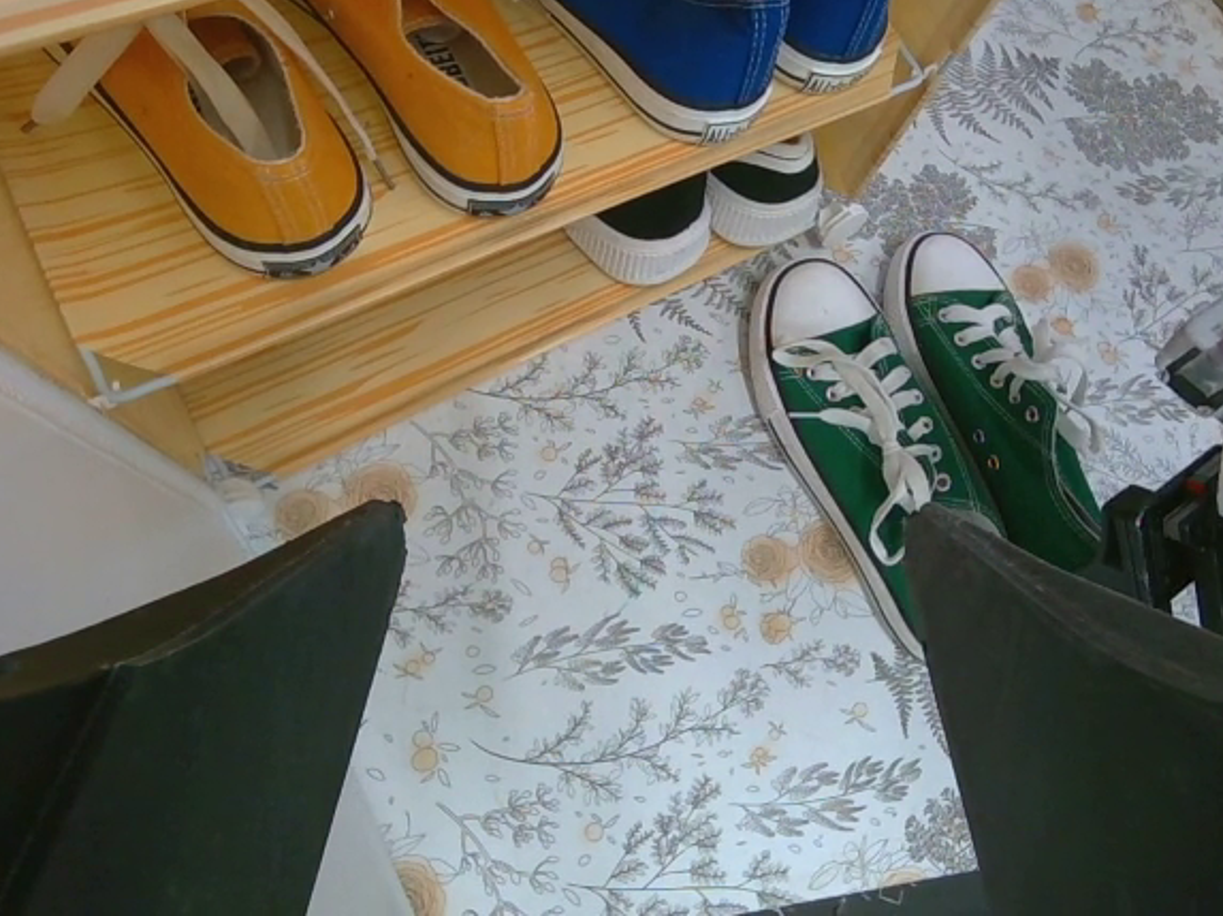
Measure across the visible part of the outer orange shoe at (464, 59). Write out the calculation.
Real size ≈ 5.9 cm
Endpoints: (387, 110), (508, 30)
Size in pixels = sqrt((508 - 387)^2 + (110 - 30)^2) = 145 px
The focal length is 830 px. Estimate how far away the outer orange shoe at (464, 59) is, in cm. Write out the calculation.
Depth = focal length * real size / size in pixels = 830 * 5.9 / 145 = 33.8 cm
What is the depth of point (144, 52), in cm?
29.6
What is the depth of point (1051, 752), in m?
0.090
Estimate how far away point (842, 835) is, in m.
0.444
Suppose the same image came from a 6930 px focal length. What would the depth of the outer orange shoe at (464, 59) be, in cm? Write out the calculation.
Depth = focal length * real size / size in pixels = 6930 * 5.9 / 145 = 282.0 cm
